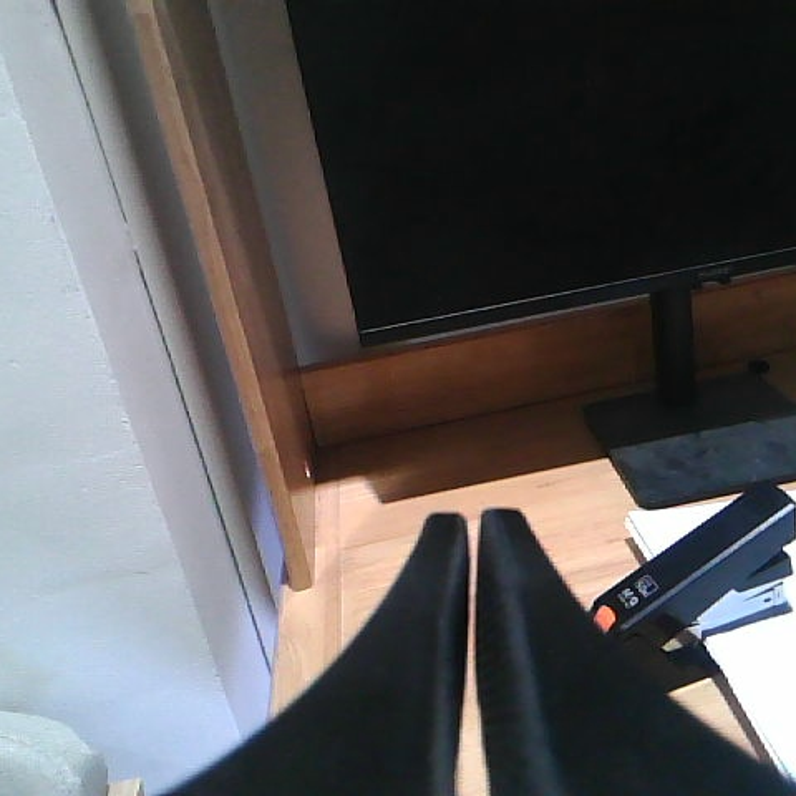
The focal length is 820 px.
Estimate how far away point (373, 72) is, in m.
0.539
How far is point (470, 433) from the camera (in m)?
0.761
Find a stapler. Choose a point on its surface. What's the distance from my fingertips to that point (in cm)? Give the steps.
Where the fingertips would meet: pixel (471, 565), depth ≈ 12.0 cm
Stapler: pixel (717, 579), depth ≈ 44.8 cm
Forward = object depth - fingertip depth = 44.8 - 12.0 = 32.8 cm
Right of the fingertips ≈ 13.5 cm
Down from the fingertips ≈ 8.9 cm
Distance = √(forward² + right² + down²) = √(32.8² + 13.5² + 8.9²) = 36.6 cm
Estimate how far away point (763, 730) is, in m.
0.404
